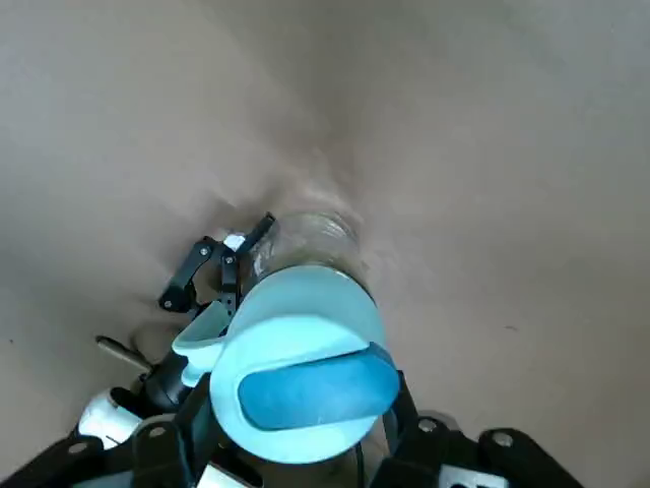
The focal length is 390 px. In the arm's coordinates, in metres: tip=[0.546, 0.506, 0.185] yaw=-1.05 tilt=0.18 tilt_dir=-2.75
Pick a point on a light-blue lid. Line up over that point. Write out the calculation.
Light-blue lid: at (306, 341)
Spot straight below the gripper: (304, 383)
Offset right in the image ≈ 0.003 m
Offset up in the image ≈ 0.035 m
Image right, in the arm's axes = (cos(yaw), sin(yaw)) = (cos(-1.05), sin(-1.05)) = (0.498, -0.867)
Image up, in the arm's axes = (-sin(yaw), cos(yaw)) = (0.867, 0.498)
Move = offset right · image right + offset up · image up = 0.003 · (0.498, -0.867) + 0.035 · (0.867, 0.498) = (0.032, 0.015) m
New position = tip + move = (0.546, 0.506) + (0.032, 0.015) = (0.578, 0.521) m
Length of the move = √(0.032² + 0.015²) = 0.035 m
Already lined up (within 0.02 m)? 0.035 ≥ 0.02, so no
